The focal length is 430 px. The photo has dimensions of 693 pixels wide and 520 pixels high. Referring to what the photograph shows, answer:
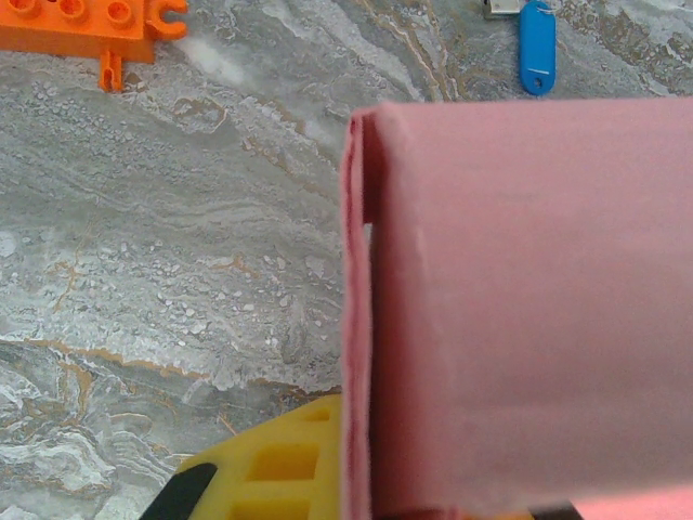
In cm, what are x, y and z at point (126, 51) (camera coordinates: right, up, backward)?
(-9.3, 8.6, -17.3)

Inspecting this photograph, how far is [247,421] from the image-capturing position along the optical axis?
185mm

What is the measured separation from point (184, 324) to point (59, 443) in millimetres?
66

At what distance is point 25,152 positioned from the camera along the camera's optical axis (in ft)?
0.560

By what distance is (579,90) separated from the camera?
0.233 m

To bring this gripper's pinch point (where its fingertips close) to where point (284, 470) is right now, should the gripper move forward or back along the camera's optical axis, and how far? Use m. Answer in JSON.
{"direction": "back", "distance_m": 0.021}

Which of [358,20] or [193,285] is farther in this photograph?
[358,20]

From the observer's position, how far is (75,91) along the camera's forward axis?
0.176 metres

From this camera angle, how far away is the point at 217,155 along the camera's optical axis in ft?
0.616

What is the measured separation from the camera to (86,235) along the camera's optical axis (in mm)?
174

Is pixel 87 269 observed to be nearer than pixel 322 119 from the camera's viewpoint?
Yes

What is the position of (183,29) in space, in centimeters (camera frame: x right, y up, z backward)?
(-7.0, 9.6, -17.5)

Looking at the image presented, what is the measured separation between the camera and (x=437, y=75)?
0.214 m

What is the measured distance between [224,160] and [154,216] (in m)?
0.038

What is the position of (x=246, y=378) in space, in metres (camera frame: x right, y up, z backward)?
(-0.046, -0.052, -0.185)

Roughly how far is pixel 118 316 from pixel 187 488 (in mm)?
140

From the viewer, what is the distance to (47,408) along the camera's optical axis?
0.550ft

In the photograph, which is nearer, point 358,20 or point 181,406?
point 181,406

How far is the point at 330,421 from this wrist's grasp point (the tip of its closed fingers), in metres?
0.017

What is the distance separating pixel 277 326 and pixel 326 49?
0.132 meters

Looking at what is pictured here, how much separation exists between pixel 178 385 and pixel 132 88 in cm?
12.9

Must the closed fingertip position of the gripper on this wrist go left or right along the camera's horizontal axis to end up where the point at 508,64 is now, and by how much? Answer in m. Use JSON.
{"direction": "right", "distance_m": 0.082}

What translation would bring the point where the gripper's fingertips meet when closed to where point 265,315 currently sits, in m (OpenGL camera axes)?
(-0.039, 0.011, -0.096)

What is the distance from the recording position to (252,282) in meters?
0.188

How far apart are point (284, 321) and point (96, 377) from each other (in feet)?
0.259
